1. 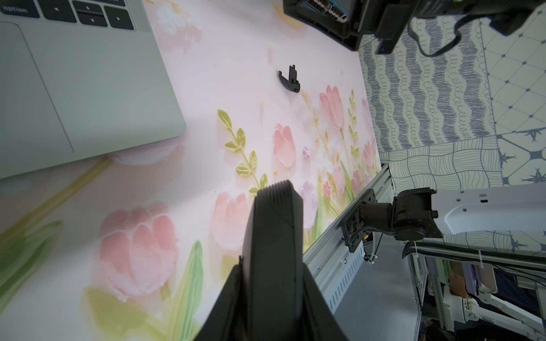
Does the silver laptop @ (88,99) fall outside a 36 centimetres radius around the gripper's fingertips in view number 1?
no
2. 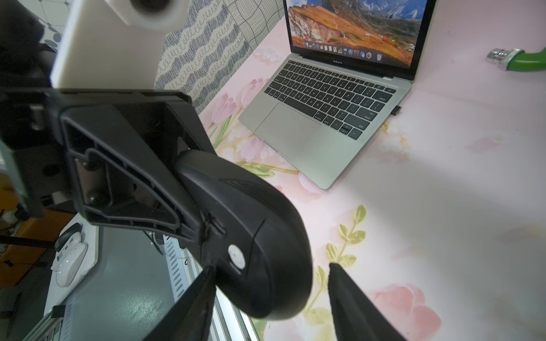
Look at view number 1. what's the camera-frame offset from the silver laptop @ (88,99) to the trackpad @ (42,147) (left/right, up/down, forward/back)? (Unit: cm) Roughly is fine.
left: 1 centimetre, down: 4 centimetres, back: 2 centimetres
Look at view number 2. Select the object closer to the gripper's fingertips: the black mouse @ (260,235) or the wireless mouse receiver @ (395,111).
the black mouse
